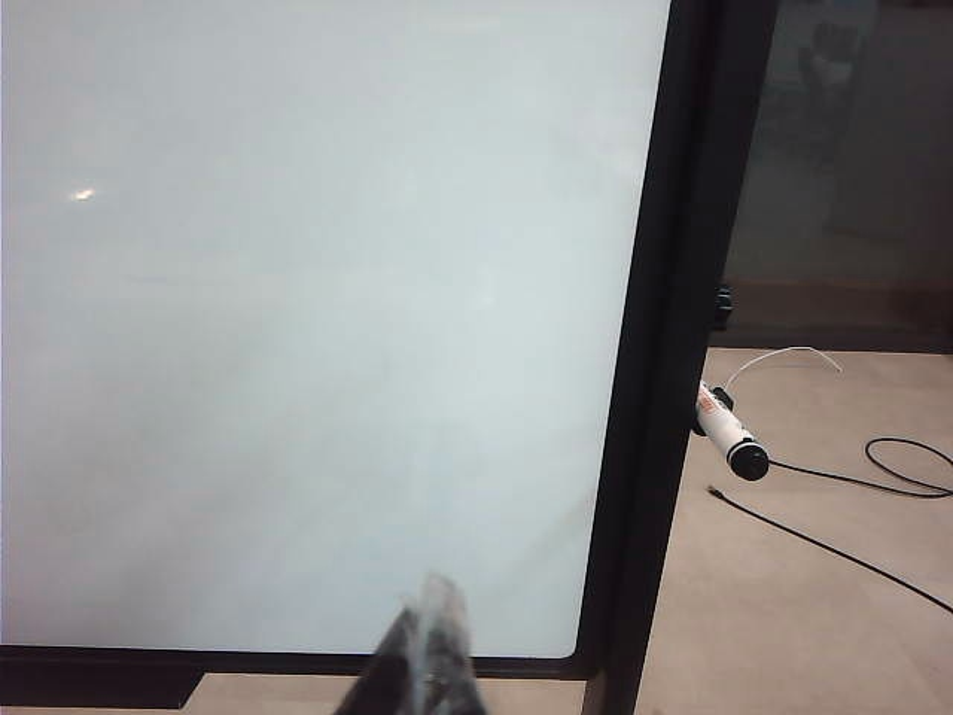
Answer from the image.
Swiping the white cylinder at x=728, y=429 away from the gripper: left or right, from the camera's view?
Right
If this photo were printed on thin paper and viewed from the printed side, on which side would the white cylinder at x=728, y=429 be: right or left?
Right
